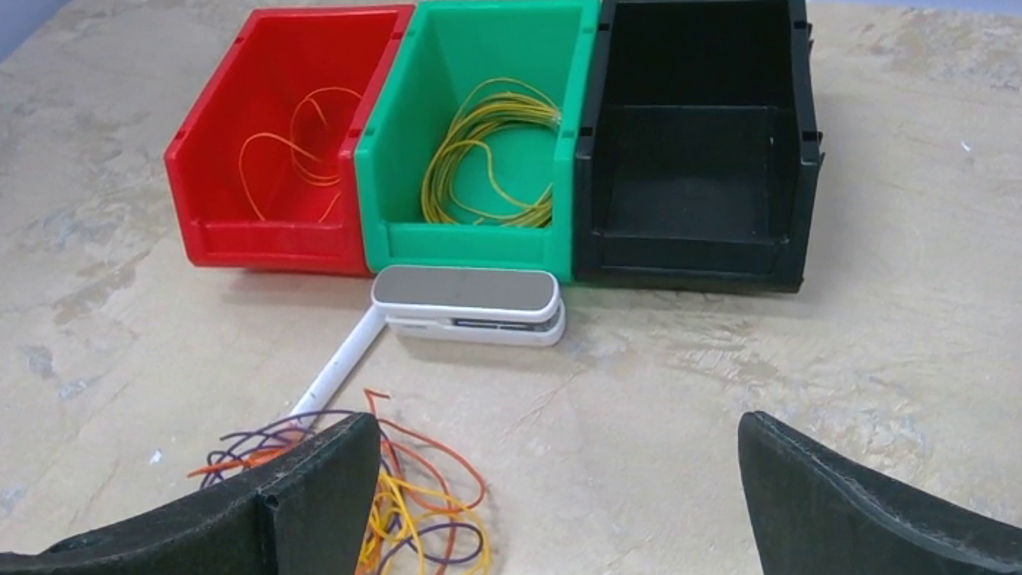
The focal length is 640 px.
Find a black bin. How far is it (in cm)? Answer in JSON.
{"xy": [696, 167], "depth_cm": 41.7}
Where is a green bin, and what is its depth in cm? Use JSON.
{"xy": [476, 41], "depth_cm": 41.9}
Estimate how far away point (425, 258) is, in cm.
36.1
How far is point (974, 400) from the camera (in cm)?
31.9
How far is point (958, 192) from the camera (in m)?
0.38
